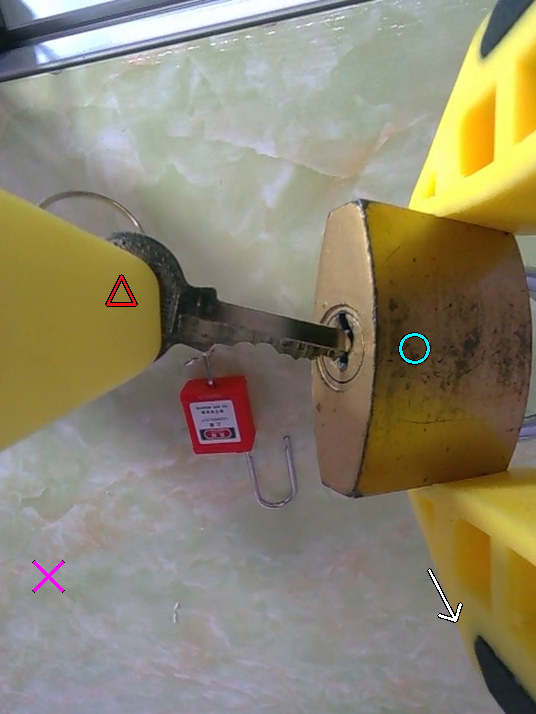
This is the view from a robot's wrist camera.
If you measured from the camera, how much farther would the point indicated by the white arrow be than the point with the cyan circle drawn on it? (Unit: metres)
0.274 meters
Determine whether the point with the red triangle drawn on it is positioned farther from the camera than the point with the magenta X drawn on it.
no
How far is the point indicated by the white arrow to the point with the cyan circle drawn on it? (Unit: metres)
0.366 meters
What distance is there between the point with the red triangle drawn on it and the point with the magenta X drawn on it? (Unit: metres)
0.417 meters
